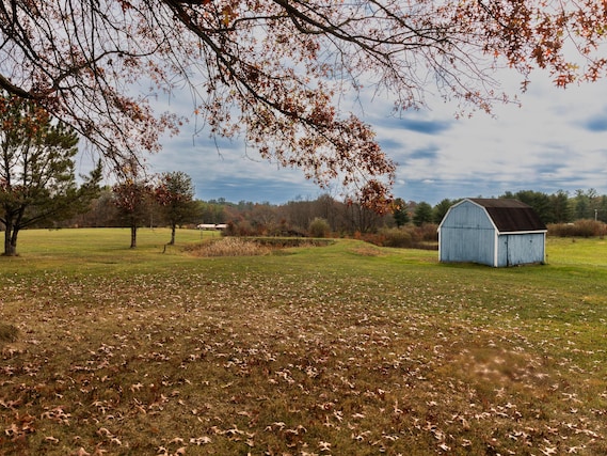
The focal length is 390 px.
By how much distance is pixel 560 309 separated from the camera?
42.7 feet

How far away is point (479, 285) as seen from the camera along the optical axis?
17.5 meters

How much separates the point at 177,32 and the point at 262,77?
2031 mm

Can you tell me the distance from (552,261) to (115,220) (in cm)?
4124

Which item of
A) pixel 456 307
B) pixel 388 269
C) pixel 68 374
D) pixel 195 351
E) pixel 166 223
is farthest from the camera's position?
pixel 166 223

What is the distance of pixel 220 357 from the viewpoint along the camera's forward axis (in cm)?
715

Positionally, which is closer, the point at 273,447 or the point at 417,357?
the point at 273,447

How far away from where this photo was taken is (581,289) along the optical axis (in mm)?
17105

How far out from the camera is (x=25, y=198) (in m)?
22.6

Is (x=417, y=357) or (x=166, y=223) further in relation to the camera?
(x=166, y=223)

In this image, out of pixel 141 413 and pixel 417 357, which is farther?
pixel 417 357

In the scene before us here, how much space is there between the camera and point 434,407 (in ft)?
19.4

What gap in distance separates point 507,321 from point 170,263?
17.6 metres

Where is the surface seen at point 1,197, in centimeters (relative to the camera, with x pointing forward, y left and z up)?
(2070, 1634, 167)

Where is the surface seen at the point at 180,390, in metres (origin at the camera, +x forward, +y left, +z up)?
(5.80, 1.84, -2.42)

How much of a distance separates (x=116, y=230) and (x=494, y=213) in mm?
61899

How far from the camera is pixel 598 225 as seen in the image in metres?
58.5

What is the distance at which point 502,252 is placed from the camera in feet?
90.8

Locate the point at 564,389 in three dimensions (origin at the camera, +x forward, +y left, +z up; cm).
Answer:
(684, -447, -276)

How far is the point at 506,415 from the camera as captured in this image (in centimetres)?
581

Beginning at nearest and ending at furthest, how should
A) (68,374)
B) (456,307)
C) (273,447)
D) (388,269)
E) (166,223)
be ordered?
(273,447) < (68,374) < (456,307) < (388,269) < (166,223)

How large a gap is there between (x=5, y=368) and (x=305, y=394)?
4.54m

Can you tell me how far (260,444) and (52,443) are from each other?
7.61 feet
